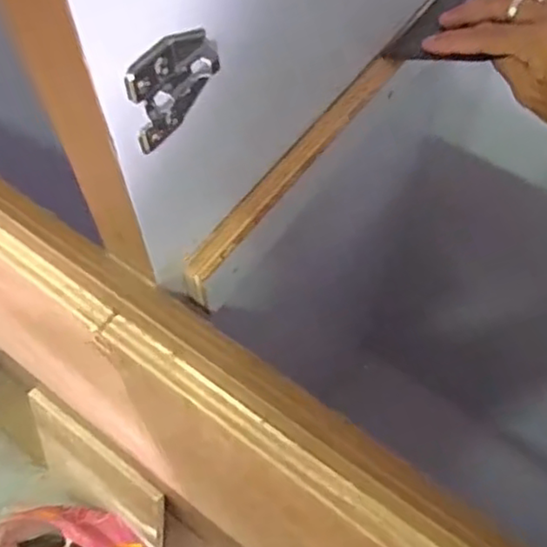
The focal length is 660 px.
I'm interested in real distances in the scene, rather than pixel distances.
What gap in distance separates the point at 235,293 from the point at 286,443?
806 millimetres

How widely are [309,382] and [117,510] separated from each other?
42.9 centimetres

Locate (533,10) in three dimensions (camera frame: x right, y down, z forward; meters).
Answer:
(0.177, -0.179, 0.443)

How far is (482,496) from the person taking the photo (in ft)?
3.881

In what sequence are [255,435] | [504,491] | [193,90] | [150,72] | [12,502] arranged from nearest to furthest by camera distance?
[150,72] → [193,90] → [255,435] → [504,491] → [12,502]

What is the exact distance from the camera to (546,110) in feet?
1.505

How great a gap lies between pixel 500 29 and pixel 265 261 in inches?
30.29

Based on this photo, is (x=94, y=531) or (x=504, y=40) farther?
(x=94, y=531)

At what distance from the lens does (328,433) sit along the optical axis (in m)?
0.355

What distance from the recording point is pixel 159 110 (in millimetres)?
298

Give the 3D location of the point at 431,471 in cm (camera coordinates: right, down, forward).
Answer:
(28.6, 35.8, 121.4)

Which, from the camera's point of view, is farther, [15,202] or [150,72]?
[15,202]

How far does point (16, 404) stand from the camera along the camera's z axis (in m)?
1.548

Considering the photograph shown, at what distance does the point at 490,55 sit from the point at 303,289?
77.0 centimetres

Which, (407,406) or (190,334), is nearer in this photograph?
(190,334)

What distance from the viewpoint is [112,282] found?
40.3cm

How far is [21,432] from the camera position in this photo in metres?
1.530

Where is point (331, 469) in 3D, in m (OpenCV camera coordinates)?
(0.032, 0.108, 0.371)

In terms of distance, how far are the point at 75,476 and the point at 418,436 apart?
2.156 feet

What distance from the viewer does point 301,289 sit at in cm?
120.2

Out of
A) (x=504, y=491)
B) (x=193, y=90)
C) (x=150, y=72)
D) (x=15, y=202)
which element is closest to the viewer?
(x=150, y=72)

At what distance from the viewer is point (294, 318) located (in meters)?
1.226

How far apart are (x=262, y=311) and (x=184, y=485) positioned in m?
0.367
